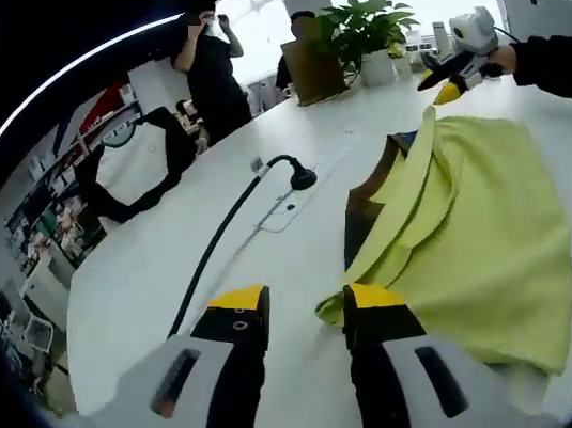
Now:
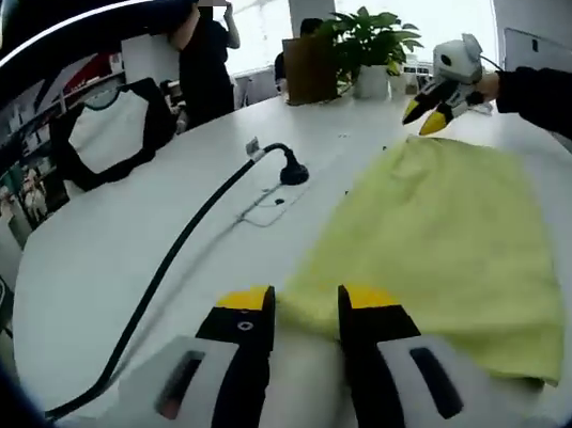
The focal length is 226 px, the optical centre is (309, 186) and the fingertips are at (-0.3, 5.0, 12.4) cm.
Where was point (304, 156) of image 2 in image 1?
[314, 157]
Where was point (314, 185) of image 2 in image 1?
[323, 185]
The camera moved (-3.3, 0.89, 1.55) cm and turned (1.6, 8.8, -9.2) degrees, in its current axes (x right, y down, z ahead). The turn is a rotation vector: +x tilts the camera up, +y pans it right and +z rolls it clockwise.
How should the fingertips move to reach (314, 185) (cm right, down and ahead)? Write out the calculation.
Same point in image 1: (323, 185)
Lens distortion: small
Without the rotation = (323, 185) rotated by (-1.6, -8.8, 9.2) degrees = (288, 191)
Shift in x = 288 - 314 = -26 px
Pixels from centre = 288 - 309 = -21 px
Depth = (focal length * move right - pixels from centre * move ahead) / shift = (226 * (-3.3) - (-21) * 1.55) / (-26) = (-745.8 - (-32.55)) / (-26) = -713.25 / (-26) = 27.4 cm
Right of the camera = (x - centre x) * depth / focal length = (314 - 309) * 27.4 / 226 = 0.6 cm
Down from the camera = (y - centre y) * depth / focal length = (185 - 186) * 27.4 / 226 = -0.1 cm
Offset = (right, down, depth) - fingertips = (0.6, -0.1, 27.4) - (-0.3, 5.0, 12.4) = (0.9, -5.1, 15.0) cm
Between the fingers? no
